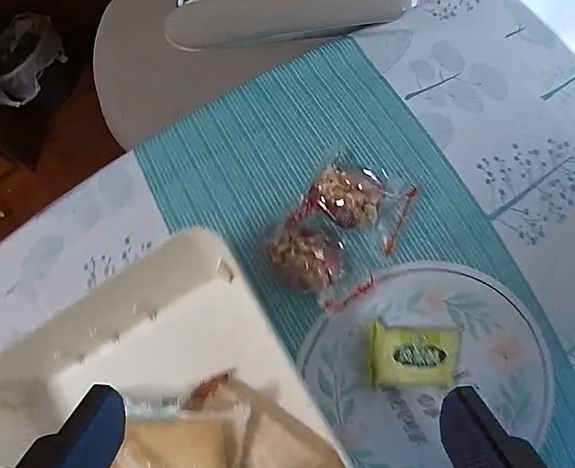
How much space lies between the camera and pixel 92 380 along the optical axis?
325mm

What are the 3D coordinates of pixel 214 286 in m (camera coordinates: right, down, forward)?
(-0.056, 0.040, 0.337)

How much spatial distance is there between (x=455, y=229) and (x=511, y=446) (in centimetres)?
27.6

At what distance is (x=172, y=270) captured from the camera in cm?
29.2

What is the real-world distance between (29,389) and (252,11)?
1.240ft

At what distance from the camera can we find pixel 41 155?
1.200 meters

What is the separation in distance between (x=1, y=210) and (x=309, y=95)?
1.181 meters

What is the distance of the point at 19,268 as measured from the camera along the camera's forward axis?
366mm

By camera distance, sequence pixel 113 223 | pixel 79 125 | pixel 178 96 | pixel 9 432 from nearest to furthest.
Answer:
pixel 9 432 < pixel 113 223 < pixel 178 96 < pixel 79 125

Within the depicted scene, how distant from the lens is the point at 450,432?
0.328 ft

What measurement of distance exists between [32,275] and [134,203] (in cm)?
12.0

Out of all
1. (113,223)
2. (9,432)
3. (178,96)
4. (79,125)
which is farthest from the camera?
(79,125)

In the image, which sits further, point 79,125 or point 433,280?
point 79,125

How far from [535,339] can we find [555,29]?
340 millimetres

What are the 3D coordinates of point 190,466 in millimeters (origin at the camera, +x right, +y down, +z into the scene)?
(-64, 151, 258)

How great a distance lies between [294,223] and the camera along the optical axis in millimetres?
338

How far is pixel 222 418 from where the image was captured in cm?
27.7

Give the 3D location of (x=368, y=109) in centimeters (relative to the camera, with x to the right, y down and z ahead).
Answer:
(7.1, -11.0, 37.7)

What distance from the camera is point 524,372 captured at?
0.297 meters

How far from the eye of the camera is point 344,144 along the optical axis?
1.206ft

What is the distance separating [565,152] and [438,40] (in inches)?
6.39

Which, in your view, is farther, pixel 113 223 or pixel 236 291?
pixel 113 223

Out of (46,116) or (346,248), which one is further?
(46,116)
